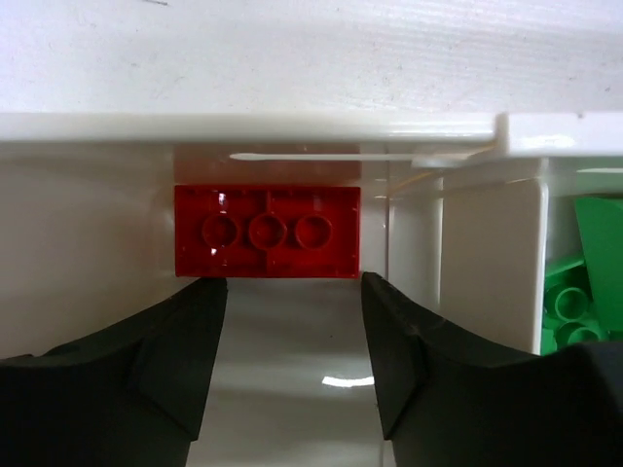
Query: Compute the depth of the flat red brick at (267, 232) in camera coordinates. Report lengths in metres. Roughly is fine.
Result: 0.12 metres from the camera.
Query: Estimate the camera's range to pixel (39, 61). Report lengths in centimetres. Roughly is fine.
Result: Looks like 15 centimetres.
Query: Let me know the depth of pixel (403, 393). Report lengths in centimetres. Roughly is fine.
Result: Looks like 9 centimetres.
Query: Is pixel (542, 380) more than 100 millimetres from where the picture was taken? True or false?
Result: false
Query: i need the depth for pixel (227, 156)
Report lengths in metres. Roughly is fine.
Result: That's 0.09 metres.
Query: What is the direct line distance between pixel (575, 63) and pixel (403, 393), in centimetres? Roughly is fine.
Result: About 15 centimetres apart.
